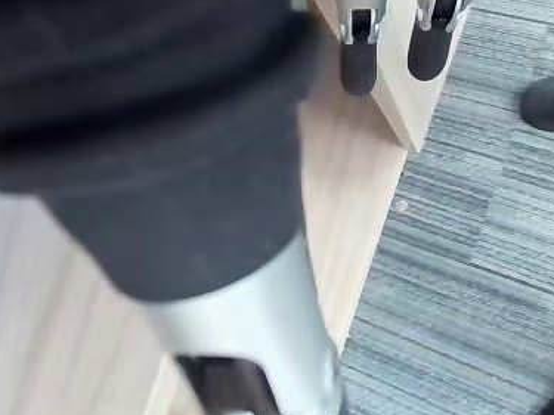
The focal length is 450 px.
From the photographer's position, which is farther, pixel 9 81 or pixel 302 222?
pixel 302 222

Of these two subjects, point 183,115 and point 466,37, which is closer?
point 183,115

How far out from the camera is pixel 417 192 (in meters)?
0.588

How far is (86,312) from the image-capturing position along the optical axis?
0.181m

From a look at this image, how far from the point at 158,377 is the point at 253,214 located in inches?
5.20

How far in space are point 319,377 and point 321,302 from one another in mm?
487

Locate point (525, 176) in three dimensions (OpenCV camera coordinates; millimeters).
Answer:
(313, -39, 539)

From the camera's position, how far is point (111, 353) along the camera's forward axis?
0.581ft

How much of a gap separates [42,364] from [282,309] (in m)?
0.152

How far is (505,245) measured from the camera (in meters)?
0.547

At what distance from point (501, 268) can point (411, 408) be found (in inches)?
8.55

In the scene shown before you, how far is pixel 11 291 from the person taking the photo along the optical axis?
19.5cm

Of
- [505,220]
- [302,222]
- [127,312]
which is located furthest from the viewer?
[505,220]

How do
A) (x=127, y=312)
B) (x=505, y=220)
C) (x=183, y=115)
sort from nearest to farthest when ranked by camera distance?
(x=183, y=115)
(x=127, y=312)
(x=505, y=220)

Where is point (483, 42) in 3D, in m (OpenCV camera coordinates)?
(0.273, -0.219, 0.558)

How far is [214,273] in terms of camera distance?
65 millimetres

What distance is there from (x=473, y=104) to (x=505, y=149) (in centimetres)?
7.3

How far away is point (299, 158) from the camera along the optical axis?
63 millimetres

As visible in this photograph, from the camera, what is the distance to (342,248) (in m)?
0.556

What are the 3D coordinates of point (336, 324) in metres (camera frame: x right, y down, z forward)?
(0.077, 0.149, 0.581)

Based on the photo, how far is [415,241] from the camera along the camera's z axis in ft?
1.932

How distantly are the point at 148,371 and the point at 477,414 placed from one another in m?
0.528

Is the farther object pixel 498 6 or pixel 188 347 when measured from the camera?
pixel 498 6
